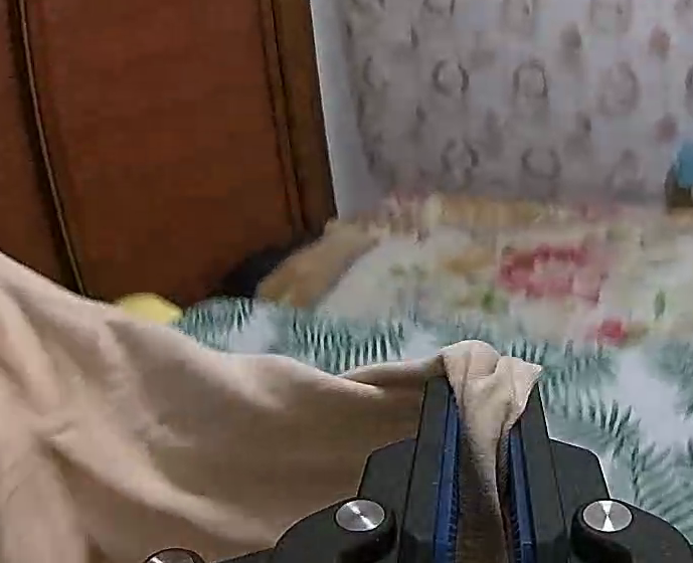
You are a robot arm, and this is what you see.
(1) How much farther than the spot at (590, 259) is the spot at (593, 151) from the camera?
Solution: Something like 78 centimeters.
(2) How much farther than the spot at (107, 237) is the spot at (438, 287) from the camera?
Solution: Something like 21 centimeters.
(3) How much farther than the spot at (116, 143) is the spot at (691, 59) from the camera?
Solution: Something like 65 centimeters.
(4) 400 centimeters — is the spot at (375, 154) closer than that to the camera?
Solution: Yes.
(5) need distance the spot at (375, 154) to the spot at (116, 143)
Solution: Just about 163 centimeters.
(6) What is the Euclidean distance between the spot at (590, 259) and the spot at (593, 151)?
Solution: Around 95 centimeters, point to point.
